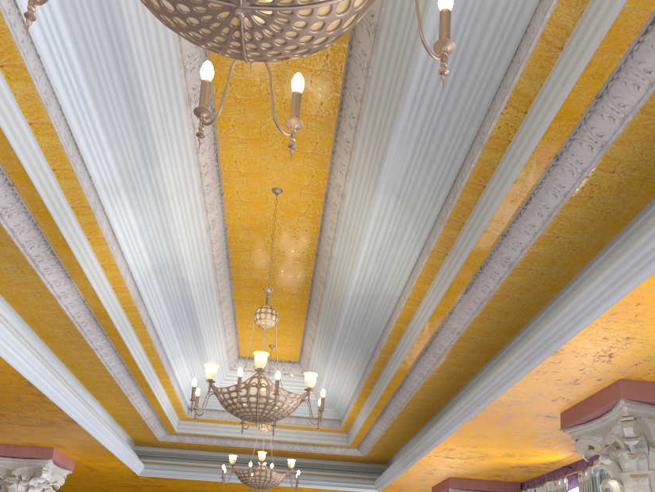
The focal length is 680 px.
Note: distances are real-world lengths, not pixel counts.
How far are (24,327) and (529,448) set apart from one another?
5.28 meters

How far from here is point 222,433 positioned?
34.5 ft

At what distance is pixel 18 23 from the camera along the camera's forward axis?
3.76 metres

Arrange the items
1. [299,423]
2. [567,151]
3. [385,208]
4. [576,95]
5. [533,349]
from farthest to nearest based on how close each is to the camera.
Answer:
[299,423] → [385,208] → [533,349] → [567,151] → [576,95]

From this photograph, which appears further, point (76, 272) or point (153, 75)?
point (76, 272)

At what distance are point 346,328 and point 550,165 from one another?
13.4 feet

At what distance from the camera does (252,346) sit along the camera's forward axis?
9745 millimetres

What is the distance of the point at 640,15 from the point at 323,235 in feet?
13.1

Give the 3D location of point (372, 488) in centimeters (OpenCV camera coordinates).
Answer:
(75, 399, 1082)

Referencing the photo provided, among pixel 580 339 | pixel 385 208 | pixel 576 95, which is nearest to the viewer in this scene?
pixel 576 95

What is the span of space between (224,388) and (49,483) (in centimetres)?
548

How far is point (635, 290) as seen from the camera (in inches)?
143

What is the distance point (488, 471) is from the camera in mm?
8497

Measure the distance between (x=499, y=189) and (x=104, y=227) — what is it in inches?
116

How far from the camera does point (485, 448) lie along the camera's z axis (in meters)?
7.26

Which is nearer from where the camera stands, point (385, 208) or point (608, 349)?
point (608, 349)

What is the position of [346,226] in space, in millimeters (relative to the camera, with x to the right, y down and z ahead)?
(166, -151, 6058)

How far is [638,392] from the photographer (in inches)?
191

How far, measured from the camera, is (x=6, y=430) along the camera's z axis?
790 cm

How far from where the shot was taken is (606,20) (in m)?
3.08

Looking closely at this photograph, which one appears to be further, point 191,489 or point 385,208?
point 191,489

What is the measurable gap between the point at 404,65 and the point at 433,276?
1.83 meters

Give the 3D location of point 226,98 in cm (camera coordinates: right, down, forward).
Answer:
(-71, -99, 526)
